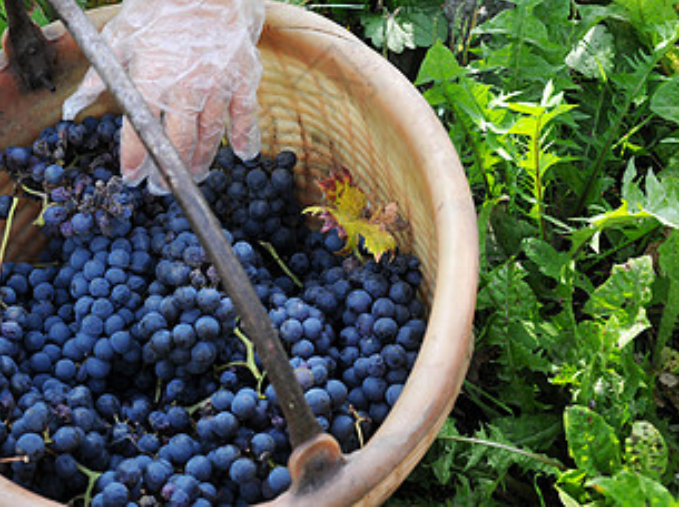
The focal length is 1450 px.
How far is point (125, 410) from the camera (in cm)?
82.2
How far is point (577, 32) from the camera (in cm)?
99.6
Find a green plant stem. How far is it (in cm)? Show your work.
Location: (506, 450)
Edges: (439, 436), (562, 463)
Apparent size = sqrt((562 - 439)^2 + (463 - 436)^2) = 126 px
True size: about 7.4 cm
Depth = focal length * true size / apparent size = 1450 * 7.4 / 126 = 85.2 cm
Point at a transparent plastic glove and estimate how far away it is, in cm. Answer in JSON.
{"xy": [194, 14], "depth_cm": 95.1}
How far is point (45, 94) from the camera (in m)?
0.929
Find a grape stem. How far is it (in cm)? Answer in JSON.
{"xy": [1, 250], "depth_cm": 87.7}
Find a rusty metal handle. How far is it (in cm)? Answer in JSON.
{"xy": [181, 185], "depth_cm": 69.4}
